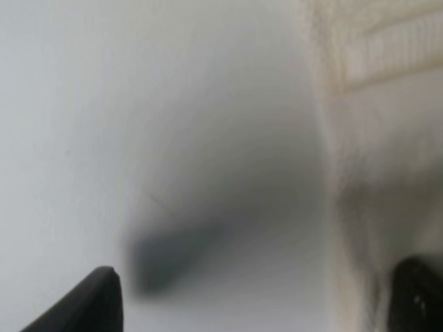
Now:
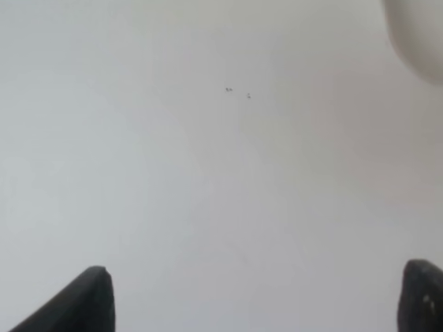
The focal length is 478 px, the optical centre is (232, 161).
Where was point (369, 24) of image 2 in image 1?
out of view
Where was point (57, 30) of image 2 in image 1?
out of view
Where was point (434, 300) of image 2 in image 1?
on the gripper
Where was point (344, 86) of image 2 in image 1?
out of view
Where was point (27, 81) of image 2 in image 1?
out of view
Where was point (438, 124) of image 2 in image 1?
out of view
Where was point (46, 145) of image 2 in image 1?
out of view
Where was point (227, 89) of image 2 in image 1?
out of view
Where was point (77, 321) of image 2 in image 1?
on the gripper
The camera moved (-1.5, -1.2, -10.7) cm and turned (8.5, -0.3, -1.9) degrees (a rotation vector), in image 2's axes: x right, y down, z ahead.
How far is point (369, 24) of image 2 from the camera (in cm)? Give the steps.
Same point in image 1: out of view, so can't triangulate
Depth by eye ≈ 18.3 cm
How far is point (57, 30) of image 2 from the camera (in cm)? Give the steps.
Same point in image 1: out of view, so can't triangulate
Depth by eye ≈ 19.7 cm
